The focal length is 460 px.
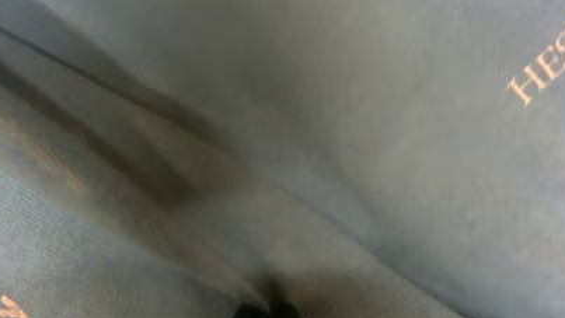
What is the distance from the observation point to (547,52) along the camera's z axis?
0.328ft

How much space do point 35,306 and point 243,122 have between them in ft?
0.20

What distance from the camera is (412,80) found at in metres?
0.10

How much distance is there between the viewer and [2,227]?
0.09 m

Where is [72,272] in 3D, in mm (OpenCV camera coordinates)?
(-45, 24, 96)

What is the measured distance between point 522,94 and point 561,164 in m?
0.02

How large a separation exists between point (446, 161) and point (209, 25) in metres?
0.06

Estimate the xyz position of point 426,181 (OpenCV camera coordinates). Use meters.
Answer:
(0.031, 0.005, 0.100)

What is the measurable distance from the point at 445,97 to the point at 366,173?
24mm

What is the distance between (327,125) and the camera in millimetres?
95

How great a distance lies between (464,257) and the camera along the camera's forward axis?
107mm

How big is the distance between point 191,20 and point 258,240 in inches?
1.89

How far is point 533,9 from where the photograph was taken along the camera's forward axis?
9.8 cm

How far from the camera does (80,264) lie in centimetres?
9.6

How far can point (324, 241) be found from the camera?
10.3 cm

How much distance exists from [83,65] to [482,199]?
8.9 centimetres

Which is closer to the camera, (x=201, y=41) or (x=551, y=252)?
(x=201, y=41)

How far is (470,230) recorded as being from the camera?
10.4 centimetres

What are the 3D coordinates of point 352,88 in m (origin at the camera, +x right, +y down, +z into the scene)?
(0.014, -0.014, 0.095)
